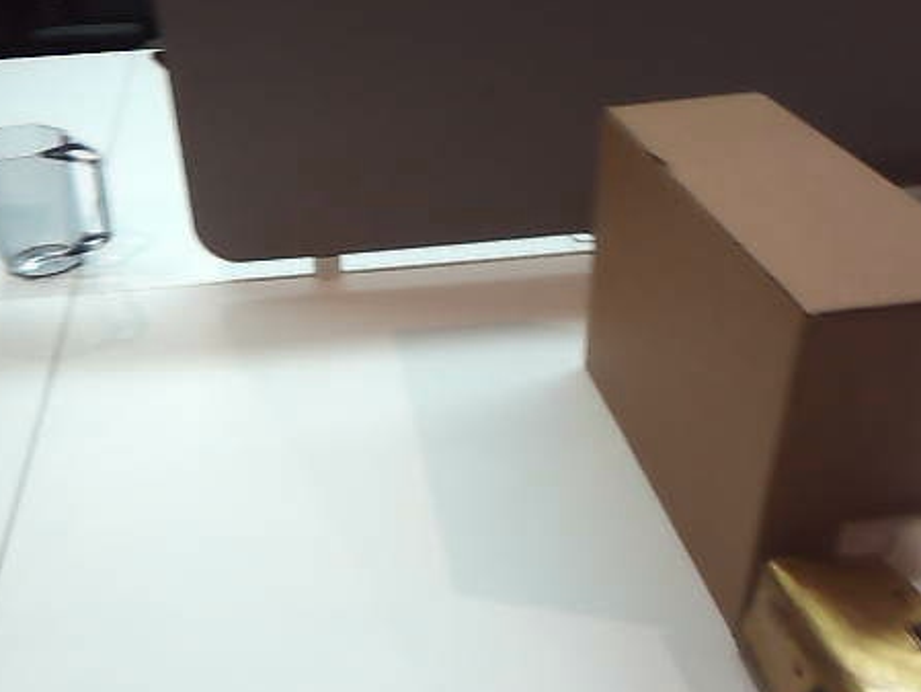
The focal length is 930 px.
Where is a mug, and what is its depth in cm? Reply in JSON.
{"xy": [39, 202], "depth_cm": 74.3}
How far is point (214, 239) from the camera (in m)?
0.715
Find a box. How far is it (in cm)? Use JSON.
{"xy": [774, 327], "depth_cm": 36.4}
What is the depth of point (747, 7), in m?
0.641
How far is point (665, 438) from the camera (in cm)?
49.6
